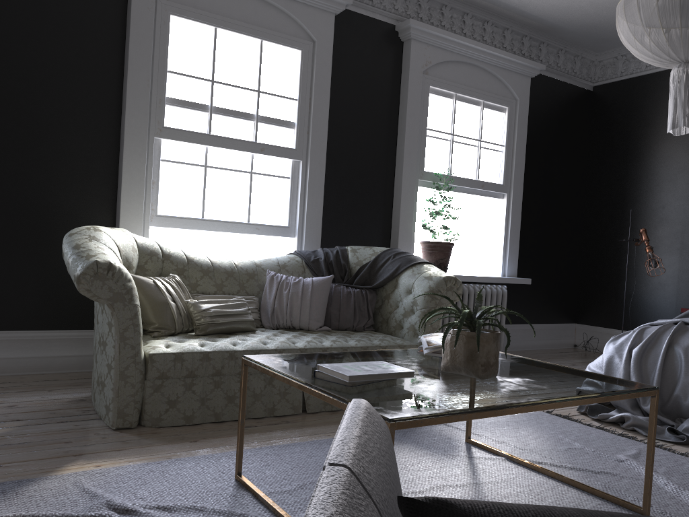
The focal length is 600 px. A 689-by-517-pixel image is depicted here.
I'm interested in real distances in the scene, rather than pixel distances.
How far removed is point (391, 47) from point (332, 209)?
183 cm

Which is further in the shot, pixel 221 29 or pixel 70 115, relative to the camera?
pixel 221 29

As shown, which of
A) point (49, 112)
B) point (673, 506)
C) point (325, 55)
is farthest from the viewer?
point (325, 55)

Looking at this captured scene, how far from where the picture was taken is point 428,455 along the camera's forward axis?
10.4ft

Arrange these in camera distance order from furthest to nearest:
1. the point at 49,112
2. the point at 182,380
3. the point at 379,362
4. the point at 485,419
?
the point at 49,112 > the point at 485,419 > the point at 182,380 > the point at 379,362

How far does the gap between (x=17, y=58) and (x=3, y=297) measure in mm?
1749

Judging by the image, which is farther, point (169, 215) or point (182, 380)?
point (169, 215)

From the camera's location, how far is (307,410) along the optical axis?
12.7 feet

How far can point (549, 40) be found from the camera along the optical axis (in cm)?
735

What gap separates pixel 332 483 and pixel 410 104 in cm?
594

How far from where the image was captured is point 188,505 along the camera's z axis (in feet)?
7.70

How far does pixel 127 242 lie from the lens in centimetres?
404

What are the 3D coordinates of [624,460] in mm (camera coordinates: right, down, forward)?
(1532, 1037, 3262)

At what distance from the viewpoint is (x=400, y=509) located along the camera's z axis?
0.46 meters

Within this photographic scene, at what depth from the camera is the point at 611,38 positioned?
7298mm

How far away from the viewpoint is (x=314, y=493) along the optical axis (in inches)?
23.4

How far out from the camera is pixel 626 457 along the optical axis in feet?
10.8

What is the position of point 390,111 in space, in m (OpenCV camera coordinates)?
(0.48, -1.66, 6.22)

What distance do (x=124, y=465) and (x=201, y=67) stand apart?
11.3 ft

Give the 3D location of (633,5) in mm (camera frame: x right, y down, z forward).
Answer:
(1587, -1453, 3277)

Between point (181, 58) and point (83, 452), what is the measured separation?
3.31 m

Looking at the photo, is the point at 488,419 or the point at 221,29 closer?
the point at 488,419

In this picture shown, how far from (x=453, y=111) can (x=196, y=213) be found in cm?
313
